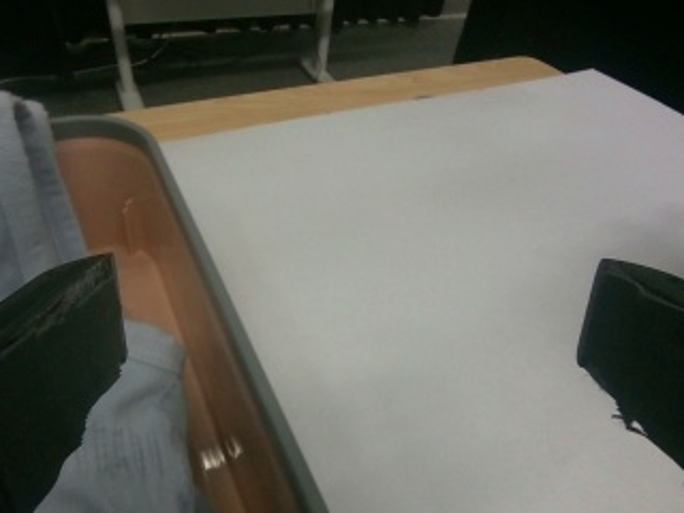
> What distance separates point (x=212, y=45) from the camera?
77.2 inches
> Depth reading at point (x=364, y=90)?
21.3 inches
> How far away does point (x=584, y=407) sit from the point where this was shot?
10.2 inches
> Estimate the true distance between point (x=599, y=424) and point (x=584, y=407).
0.4 inches
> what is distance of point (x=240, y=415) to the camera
6.4 inches
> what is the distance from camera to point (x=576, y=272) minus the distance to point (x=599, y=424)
3.3 inches
